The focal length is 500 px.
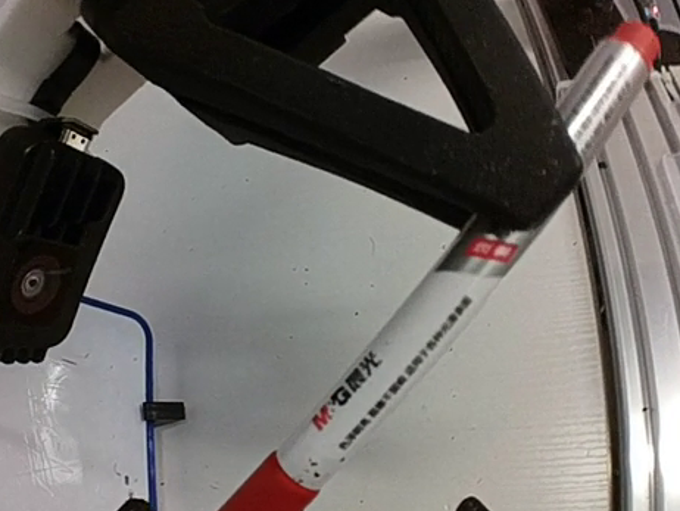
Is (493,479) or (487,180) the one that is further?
(493,479)

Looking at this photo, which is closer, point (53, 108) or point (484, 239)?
point (484, 239)

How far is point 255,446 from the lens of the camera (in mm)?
314

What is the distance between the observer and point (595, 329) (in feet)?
0.919

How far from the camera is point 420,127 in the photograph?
7.2 cm

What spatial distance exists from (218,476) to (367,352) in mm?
285

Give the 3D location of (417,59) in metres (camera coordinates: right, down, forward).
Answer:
(0.075, -0.185, 0.448)

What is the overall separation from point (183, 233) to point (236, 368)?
14.9cm

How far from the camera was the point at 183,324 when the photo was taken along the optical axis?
38.4 cm

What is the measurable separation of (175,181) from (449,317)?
0.446 m

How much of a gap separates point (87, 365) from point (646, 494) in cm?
35.8

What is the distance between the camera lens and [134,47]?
71 mm

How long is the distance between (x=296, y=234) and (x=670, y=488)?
0.313m

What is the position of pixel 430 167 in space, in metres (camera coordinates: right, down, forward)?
(0.013, -0.013, 0.071)

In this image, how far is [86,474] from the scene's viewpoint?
0.269 metres

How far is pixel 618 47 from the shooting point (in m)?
0.073

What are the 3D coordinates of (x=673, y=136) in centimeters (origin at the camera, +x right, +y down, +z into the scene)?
(24.6, -8.8, 30.8)

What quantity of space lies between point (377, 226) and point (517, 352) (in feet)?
0.457

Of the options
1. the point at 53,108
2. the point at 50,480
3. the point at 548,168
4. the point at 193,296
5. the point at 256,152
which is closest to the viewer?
the point at 548,168

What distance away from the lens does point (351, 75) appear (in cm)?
46.6

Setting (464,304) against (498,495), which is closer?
(464,304)

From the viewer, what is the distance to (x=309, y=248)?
14.99 inches

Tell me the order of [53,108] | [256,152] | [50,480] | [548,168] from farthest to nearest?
[256,152] → [50,480] → [53,108] → [548,168]
